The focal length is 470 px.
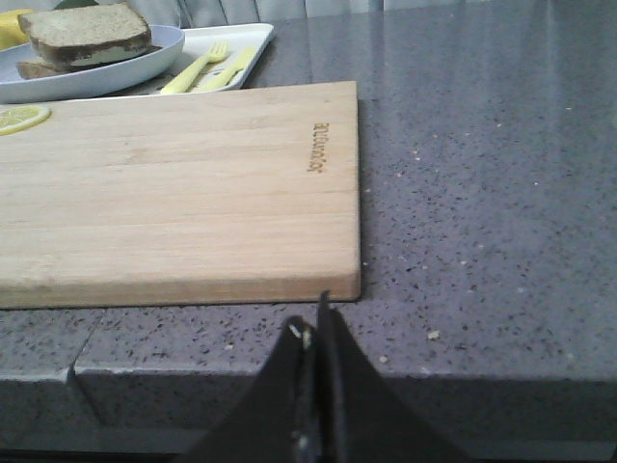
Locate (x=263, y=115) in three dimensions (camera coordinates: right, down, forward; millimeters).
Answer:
(-31, -77, 348)

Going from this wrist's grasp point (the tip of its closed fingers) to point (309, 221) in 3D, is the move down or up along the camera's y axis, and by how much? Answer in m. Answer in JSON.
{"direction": "up", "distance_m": 0.031}

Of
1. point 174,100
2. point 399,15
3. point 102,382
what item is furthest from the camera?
point 399,15

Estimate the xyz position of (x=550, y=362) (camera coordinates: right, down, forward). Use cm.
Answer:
(8.6, 5.0, 16.7)

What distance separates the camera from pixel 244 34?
2.060ft

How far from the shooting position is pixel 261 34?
615 millimetres

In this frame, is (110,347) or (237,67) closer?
(110,347)

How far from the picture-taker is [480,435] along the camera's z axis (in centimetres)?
17.8

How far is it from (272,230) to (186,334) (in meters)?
0.061

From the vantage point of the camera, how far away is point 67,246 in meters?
0.231

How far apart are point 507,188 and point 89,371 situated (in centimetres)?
22.3

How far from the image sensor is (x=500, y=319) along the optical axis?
0.186 m

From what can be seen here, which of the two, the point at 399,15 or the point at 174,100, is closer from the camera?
the point at 174,100

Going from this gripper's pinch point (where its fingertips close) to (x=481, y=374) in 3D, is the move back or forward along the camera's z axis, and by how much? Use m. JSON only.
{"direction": "forward", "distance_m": 0.050}

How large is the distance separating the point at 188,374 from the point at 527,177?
210 mm

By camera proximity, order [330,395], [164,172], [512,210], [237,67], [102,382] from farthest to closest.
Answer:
[237,67], [164,172], [512,210], [102,382], [330,395]

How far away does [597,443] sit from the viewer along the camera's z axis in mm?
170

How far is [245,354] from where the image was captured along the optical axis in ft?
0.603

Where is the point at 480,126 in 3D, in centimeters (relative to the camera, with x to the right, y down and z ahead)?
(12.2, -6.5, 33.2)

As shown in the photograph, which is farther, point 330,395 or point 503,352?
point 503,352

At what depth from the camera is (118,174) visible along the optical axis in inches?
11.44

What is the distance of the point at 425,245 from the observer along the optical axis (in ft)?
0.750

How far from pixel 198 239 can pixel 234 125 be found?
0.135m

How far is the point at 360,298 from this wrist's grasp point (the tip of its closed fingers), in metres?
0.089

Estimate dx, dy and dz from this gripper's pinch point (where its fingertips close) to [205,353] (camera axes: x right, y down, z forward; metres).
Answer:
(-0.042, 0.020, 0.070)

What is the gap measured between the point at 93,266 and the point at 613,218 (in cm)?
24.6
